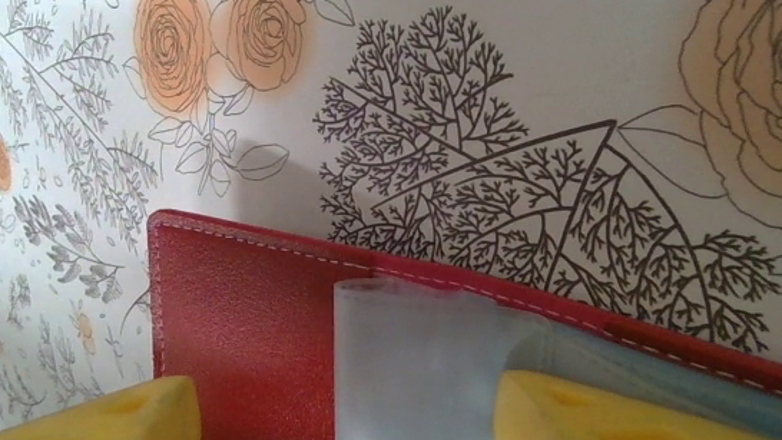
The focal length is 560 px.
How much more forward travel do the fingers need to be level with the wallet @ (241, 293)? 4.6 centimetres.
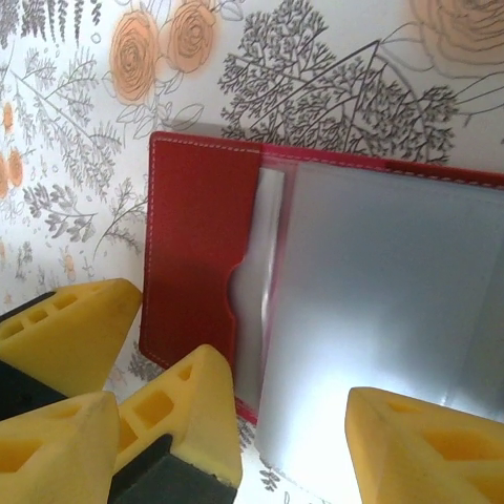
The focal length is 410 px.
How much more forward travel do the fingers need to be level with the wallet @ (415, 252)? 2.6 centimetres.
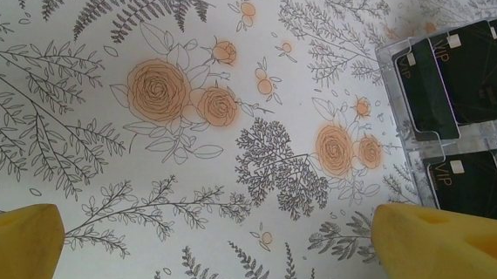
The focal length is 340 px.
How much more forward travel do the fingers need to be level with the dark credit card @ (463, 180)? 15.9 centimetres.
